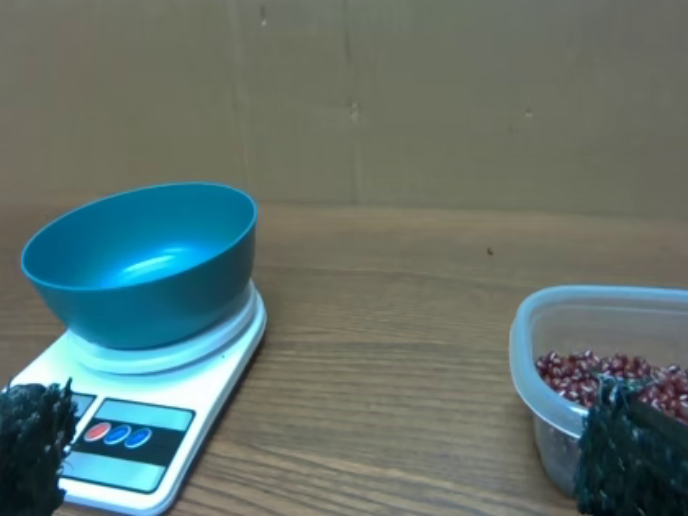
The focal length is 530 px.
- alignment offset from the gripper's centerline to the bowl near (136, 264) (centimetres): left: 16.9, down: 15.3
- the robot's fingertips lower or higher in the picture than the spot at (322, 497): higher
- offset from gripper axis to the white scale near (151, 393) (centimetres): left: 11.8, down: 17.5
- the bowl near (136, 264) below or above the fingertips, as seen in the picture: above
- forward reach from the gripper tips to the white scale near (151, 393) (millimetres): 193
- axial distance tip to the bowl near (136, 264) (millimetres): 324
